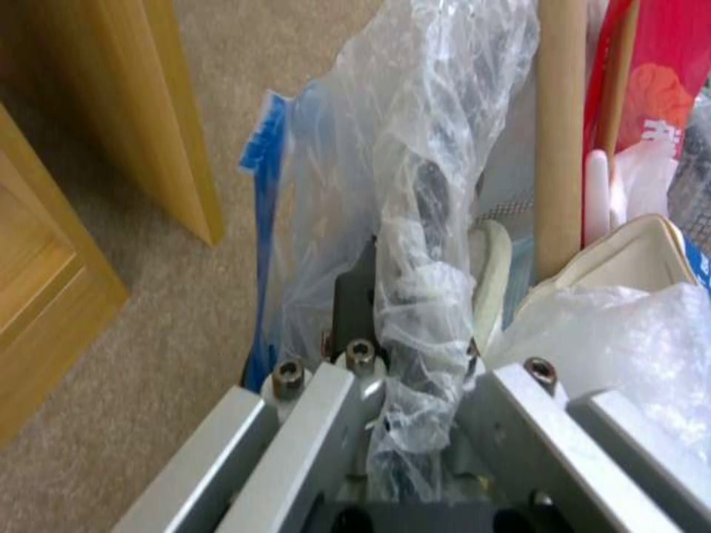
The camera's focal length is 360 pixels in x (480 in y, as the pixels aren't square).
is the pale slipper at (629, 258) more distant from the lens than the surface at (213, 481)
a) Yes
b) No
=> a)
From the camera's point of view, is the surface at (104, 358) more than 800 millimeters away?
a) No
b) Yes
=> a)
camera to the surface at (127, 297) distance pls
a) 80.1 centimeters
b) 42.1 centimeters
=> b)
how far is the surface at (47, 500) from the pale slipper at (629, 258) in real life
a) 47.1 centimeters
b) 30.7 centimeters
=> a)
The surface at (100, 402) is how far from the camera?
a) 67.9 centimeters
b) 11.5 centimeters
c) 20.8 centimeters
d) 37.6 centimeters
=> d)
